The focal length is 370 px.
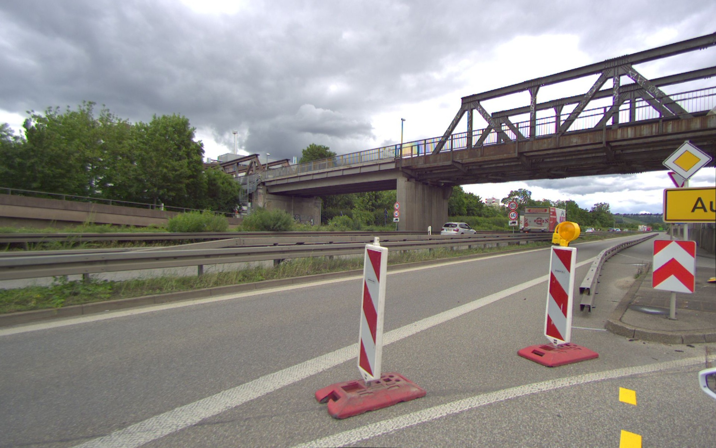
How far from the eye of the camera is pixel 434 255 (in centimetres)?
1479

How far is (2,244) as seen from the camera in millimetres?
12751

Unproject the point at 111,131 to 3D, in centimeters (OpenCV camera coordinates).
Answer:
(-2904, -1064, 4274)

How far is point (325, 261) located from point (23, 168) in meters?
34.1

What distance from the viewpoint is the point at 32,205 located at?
71.9 ft

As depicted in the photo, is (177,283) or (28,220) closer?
(177,283)

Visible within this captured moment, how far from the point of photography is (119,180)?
39.3 m

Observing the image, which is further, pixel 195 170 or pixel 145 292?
pixel 195 170

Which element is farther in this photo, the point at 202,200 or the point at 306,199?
the point at 306,199

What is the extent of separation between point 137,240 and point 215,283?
37.0ft

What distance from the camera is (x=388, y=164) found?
108 feet

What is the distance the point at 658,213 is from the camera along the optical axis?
28.1ft

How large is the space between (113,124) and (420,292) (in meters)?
42.2

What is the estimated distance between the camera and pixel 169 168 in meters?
38.7

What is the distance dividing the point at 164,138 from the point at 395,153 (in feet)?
90.2

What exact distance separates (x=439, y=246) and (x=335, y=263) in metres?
6.58

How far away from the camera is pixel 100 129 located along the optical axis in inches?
1455

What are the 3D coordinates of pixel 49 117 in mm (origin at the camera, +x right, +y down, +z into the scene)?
(-32358, -10880, 38209)

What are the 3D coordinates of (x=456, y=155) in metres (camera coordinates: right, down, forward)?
(7.30, -5.24, 27.96)

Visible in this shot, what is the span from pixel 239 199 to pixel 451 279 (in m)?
46.5

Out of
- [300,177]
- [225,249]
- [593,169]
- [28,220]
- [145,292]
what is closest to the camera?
[145,292]

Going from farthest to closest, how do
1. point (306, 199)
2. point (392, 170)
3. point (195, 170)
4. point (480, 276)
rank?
point (306, 199) > point (195, 170) > point (392, 170) > point (480, 276)

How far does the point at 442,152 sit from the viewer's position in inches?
1135
